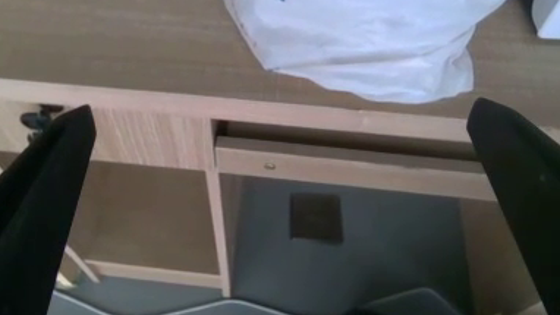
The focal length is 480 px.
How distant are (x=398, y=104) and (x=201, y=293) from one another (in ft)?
2.43

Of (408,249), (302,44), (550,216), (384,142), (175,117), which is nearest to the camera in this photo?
(550,216)

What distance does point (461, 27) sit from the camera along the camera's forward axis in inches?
13.68

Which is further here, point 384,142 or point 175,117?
point 384,142

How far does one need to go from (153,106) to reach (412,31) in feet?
0.67

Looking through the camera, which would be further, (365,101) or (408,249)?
(408,249)

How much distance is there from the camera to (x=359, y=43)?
1.106 ft

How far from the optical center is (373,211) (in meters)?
1.12

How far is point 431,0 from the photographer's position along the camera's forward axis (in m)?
0.33

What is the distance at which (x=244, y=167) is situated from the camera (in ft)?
1.64

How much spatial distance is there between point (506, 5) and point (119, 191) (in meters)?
0.78

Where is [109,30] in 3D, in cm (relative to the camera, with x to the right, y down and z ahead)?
(-14.8, -11.0, 40.4)

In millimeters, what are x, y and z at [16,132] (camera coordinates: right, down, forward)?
(-264, -24, 461)

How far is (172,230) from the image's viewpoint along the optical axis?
3.110 feet

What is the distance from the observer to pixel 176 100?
376 millimetres

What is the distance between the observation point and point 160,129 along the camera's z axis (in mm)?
446

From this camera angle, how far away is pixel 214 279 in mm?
940

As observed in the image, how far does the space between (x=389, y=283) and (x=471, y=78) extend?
28.99 inches

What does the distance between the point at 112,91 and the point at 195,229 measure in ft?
2.02

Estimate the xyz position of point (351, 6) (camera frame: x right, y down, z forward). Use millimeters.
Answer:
(46, -98, 319)

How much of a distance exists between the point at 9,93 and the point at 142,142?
13.0 centimetres

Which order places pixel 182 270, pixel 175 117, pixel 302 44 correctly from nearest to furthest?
1. pixel 302 44
2. pixel 175 117
3. pixel 182 270

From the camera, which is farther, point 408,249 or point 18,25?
point 408,249
